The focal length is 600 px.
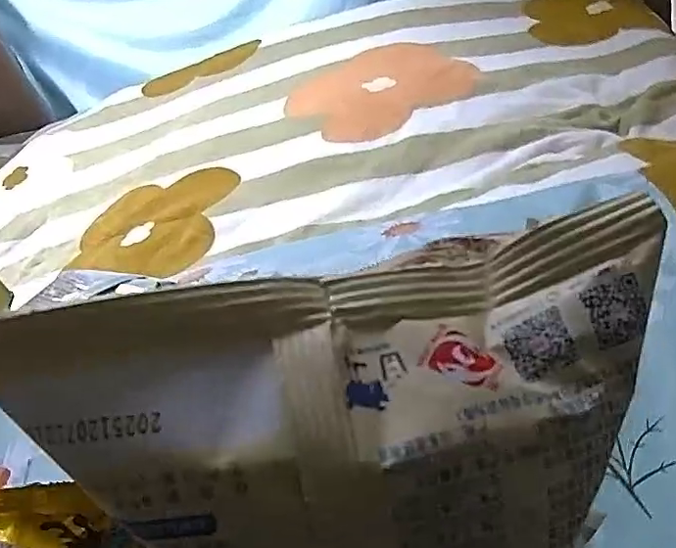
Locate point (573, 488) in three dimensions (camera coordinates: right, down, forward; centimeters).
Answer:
(3.1, 2.8, 7.2)

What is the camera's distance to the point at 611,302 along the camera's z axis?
6.9cm

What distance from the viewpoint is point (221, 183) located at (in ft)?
2.701

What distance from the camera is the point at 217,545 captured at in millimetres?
77

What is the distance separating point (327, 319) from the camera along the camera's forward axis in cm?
7.4

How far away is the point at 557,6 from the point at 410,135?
1.526 ft

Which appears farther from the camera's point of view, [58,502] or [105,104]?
[105,104]

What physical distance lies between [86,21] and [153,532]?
1655 mm

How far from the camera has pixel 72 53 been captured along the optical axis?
147.6 cm

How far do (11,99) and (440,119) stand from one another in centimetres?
127.7

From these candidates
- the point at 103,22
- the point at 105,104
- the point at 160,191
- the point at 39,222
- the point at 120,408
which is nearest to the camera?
the point at 120,408

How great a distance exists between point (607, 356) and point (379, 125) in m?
0.764

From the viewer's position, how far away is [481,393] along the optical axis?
7.0cm

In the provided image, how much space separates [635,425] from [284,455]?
0.181 m

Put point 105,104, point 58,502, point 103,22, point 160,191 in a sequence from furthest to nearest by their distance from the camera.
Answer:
point 103,22
point 105,104
point 160,191
point 58,502

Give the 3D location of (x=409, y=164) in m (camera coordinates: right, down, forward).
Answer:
(0.083, -0.134, 0.723)

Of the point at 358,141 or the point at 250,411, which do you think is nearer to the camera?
the point at 250,411

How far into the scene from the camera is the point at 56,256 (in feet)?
2.808

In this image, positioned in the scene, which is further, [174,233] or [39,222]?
[39,222]

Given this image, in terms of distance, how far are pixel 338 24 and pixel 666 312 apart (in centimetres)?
100.5

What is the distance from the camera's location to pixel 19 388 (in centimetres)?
7.0

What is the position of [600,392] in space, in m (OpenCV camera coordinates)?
(0.032, 0.014, 0.069)

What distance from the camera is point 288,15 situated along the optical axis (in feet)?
4.672
